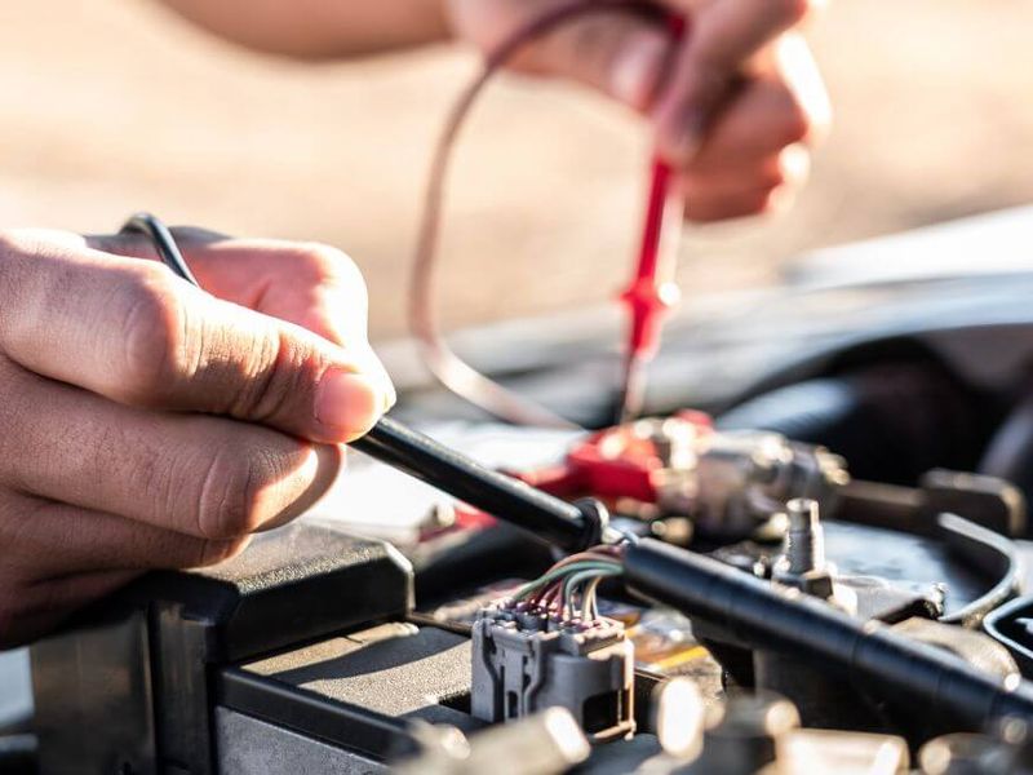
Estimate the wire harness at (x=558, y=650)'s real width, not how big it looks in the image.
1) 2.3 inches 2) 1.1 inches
2)
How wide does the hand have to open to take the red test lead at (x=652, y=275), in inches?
0.4 inches
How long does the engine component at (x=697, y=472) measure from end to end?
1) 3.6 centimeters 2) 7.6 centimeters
2)
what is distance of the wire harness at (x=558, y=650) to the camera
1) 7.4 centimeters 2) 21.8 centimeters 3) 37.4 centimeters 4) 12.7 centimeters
3)
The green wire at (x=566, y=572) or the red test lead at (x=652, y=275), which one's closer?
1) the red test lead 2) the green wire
2)
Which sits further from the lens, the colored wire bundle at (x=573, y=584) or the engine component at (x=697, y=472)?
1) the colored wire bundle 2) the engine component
2)
